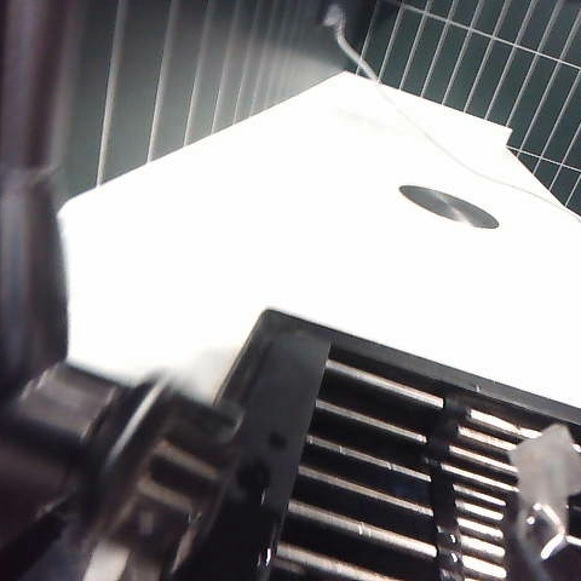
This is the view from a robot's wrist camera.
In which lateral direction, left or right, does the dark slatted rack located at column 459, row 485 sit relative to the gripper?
Right.
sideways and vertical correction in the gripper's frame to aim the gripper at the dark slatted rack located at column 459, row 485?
Right 8.6 centimeters; down 23.0 centimeters.
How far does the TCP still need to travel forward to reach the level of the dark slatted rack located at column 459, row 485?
21.1 centimeters.
